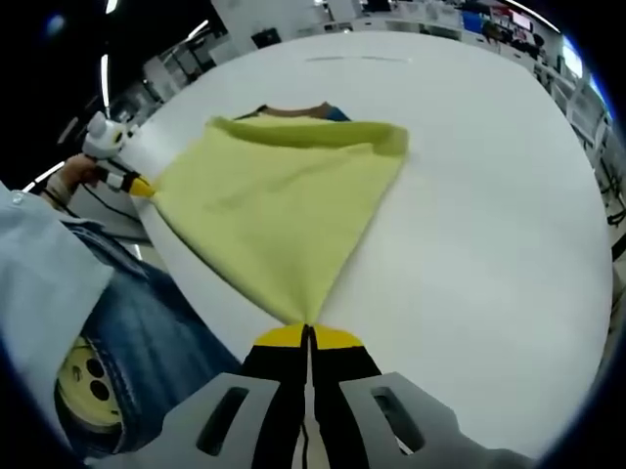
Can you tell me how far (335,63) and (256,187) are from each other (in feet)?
1.32

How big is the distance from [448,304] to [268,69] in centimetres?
70.5

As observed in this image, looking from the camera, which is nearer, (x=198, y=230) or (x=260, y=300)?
(x=260, y=300)

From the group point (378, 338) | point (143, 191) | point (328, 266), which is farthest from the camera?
point (143, 191)

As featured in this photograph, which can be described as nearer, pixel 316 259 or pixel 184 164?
pixel 316 259

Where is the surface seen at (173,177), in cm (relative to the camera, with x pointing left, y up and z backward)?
(21.9, 9.3, -27.4)

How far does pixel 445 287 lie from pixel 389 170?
103 millimetres

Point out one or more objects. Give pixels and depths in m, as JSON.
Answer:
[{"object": "brown template", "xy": [293, 109], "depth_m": 0.263}]

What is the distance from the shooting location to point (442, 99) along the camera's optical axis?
195mm

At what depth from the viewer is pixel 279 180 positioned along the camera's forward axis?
190 millimetres

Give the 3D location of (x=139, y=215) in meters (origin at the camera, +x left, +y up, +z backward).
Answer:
(0.306, 0.035, -0.279)

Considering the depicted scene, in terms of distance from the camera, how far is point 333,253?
138 millimetres

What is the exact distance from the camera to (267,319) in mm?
131

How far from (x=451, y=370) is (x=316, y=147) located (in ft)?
0.73

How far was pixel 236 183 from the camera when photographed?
8.24 inches

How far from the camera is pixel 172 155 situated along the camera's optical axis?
34.8 centimetres

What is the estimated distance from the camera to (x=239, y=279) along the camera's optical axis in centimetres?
15.1

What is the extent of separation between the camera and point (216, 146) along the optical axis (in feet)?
0.89
